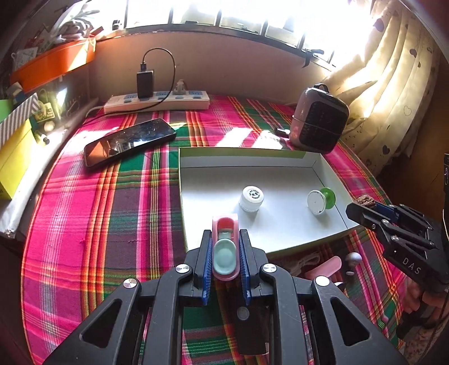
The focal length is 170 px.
Q: If the phone at (125, 142) rolls and bumps the white cap at (251, 199), does the white cap at (251, 199) get pushed left or right as the camera sees it?
A: right
Q: Which way should the camera pan to bring the phone at (125, 142) to the middle of the frame: right or left?
A: left
